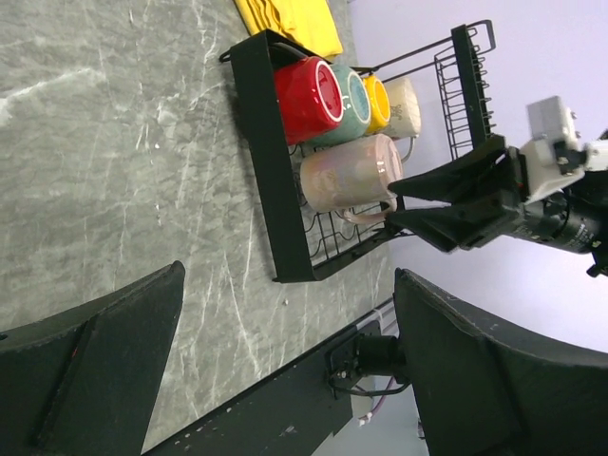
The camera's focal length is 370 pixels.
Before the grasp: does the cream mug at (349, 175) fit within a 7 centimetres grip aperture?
No.

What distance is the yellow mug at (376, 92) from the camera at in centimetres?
Around 57.0 centimetres.

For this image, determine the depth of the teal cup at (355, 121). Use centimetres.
48.8 centimetres or so.

